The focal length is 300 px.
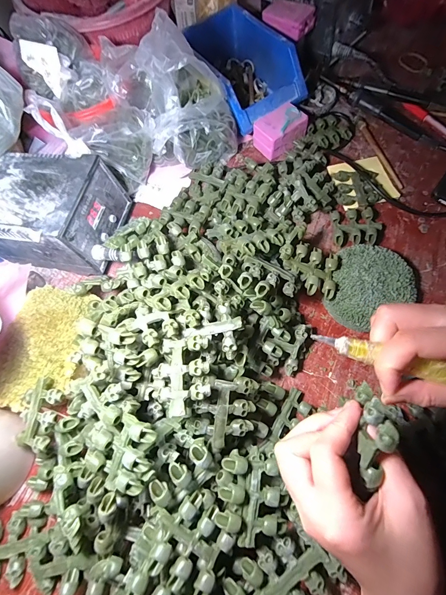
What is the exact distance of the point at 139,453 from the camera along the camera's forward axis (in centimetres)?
22.7

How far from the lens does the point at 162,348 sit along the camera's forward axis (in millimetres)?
267

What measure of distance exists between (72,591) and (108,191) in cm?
39.4

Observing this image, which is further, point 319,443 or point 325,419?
point 325,419

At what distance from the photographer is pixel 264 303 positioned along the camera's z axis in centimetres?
28.5

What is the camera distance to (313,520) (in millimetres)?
179

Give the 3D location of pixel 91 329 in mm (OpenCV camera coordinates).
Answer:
(-107, 27, 257)

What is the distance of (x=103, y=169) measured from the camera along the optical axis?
0.369 metres

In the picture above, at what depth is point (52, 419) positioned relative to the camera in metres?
0.279

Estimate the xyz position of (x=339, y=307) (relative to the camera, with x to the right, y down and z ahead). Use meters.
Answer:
(0.133, 0.012, 0.326)

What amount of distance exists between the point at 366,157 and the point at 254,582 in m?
0.510

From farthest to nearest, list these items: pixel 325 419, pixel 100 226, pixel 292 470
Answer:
pixel 100 226
pixel 325 419
pixel 292 470

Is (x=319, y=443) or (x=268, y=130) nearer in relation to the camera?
(x=319, y=443)

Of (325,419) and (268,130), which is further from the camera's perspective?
(268,130)

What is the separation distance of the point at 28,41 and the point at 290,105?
1.133 feet

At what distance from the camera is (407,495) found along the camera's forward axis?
6.82 inches

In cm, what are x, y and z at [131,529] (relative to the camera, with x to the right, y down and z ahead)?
(-7.7, 20.0, 25.7)

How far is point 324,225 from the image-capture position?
39.2cm

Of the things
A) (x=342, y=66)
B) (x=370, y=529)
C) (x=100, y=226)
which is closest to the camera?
(x=370, y=529)

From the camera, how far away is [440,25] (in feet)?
1.568

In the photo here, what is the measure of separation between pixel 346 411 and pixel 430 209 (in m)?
0.329

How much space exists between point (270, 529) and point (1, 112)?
508 mm

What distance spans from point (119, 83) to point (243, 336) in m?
0.364
